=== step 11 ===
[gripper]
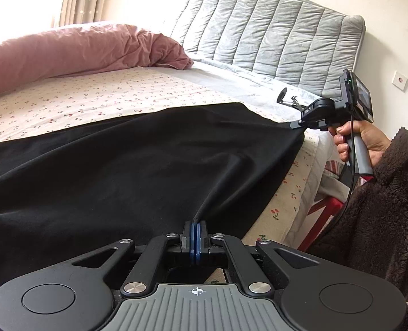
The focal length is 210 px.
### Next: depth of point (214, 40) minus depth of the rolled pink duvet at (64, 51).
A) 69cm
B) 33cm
A)

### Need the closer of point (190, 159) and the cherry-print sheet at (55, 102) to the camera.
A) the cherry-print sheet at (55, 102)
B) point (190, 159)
B)

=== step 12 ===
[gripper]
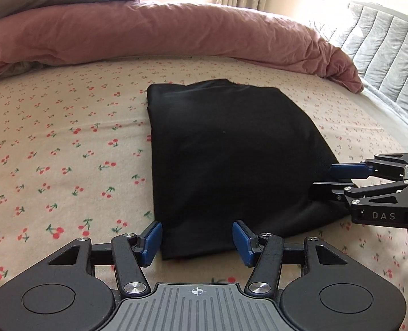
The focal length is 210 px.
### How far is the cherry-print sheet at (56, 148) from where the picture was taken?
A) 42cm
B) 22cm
B)

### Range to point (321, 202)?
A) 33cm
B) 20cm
B)

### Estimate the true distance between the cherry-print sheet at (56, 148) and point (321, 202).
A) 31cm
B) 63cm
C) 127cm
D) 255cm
A)

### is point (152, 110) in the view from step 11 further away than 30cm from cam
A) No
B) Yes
B)

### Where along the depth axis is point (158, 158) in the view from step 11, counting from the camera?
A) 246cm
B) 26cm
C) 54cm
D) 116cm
B)

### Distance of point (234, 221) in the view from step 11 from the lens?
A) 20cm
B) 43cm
A)

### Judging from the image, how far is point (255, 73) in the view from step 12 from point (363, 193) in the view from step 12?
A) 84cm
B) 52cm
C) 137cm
B)

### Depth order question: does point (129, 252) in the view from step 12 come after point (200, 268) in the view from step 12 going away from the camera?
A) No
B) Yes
A)

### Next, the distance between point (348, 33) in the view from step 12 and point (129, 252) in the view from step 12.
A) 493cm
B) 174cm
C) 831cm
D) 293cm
B)

